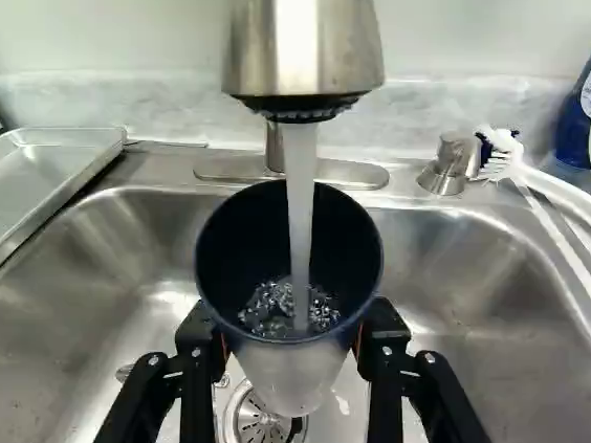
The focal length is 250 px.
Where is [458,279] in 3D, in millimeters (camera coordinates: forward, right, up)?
(322, 210, -75)

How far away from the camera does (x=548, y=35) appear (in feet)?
0.988

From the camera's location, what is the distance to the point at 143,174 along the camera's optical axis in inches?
13.83

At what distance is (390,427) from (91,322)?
1.336ft

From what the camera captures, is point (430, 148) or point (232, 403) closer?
point (232, 403)

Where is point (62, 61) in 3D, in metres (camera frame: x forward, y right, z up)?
(0.383, -0.358, 0.246)

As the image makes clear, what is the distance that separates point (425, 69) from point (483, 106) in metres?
0.087

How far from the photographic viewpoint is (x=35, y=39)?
14.35 inches

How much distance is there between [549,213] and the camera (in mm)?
281

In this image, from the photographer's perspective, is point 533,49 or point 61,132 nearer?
point 533,49

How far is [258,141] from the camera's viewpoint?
401 millimetres

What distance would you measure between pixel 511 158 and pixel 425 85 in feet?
0.439

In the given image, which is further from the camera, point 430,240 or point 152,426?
point 430,240

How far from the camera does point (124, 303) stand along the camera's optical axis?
37.9 cm

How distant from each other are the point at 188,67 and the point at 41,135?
282mm

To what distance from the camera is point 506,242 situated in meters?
0.269

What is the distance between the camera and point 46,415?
0.268 meters
